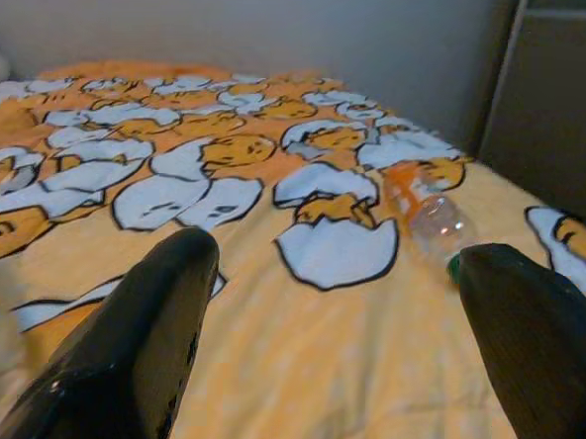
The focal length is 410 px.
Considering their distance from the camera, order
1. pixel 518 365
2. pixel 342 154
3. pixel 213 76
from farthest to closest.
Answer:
pixel 213 76, pixel 342 154, pixel 518 365

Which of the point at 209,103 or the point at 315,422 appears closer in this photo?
the point at 315,422

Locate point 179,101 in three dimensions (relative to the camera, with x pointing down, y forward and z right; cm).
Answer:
(-25.2, 87.0, -24.2)

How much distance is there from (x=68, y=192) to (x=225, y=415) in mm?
366

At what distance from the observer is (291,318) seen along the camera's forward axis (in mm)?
298

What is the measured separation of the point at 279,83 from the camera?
103.0cm

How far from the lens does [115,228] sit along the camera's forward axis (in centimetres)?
40.9

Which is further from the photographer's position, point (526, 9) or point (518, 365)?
point (526, 9)

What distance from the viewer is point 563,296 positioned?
6.9 centimetres

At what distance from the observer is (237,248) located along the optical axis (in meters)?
0.369

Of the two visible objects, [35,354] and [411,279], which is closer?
[35,354]

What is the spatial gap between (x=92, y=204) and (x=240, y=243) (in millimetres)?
198

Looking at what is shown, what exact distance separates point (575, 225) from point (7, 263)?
56.1 centimetres

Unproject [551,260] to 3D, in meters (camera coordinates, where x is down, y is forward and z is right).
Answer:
(0.039, 0.371, 0.243)

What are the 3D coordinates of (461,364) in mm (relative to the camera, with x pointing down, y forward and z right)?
(100, 272, 116)

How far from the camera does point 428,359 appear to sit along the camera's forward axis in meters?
0.273

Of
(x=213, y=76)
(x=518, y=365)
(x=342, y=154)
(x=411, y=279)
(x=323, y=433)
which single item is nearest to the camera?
(x=518, y=365)

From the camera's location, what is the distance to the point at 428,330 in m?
0.293

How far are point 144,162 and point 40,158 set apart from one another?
6.08 inches

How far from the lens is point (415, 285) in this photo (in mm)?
333

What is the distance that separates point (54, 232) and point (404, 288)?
33.7 cm

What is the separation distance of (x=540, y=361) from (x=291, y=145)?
0.578m

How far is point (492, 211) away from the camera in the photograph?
446 millimetres
